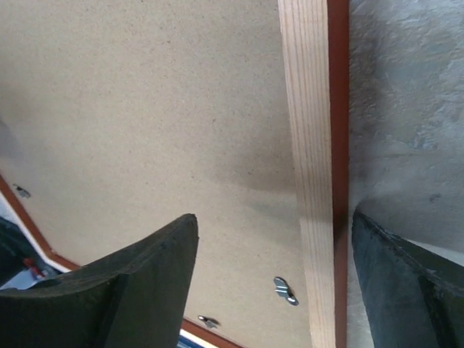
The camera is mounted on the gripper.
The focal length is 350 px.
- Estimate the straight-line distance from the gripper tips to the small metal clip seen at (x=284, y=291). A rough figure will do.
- 0.07 metres
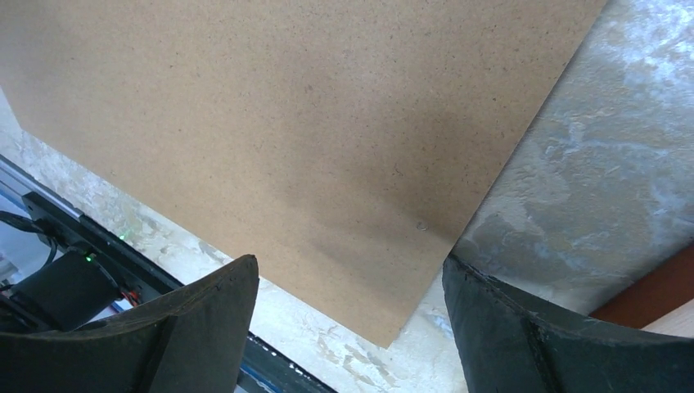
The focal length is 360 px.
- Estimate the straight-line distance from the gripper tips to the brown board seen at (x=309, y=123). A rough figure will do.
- 0.06 metres
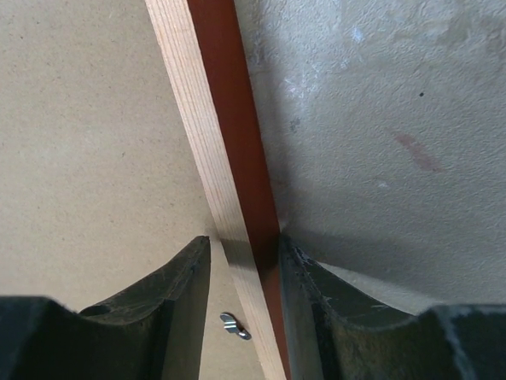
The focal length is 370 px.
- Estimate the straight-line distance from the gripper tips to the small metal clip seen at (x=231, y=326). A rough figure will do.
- 0.07 metres
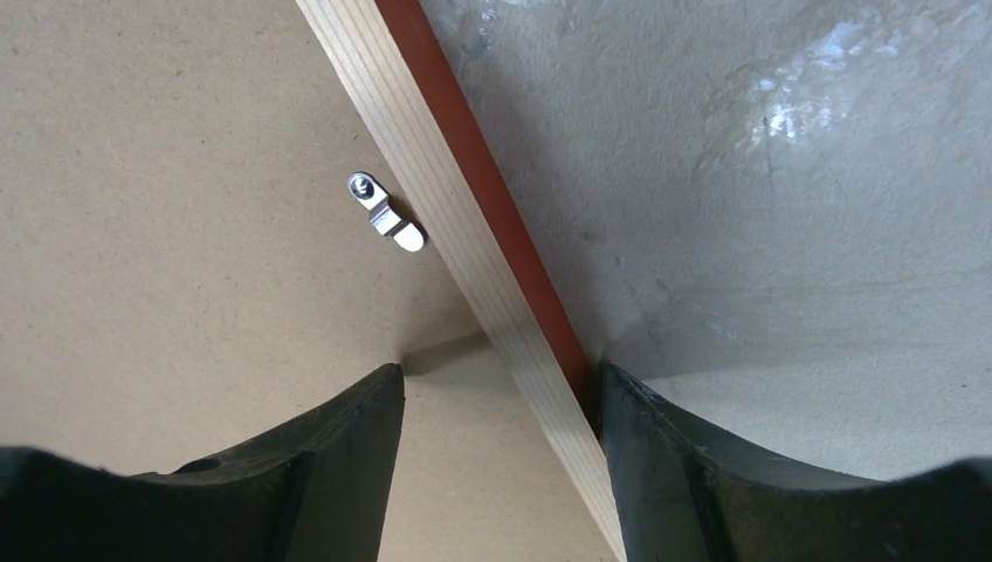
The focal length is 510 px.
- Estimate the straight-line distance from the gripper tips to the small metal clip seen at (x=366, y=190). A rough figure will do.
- 0.06 metres
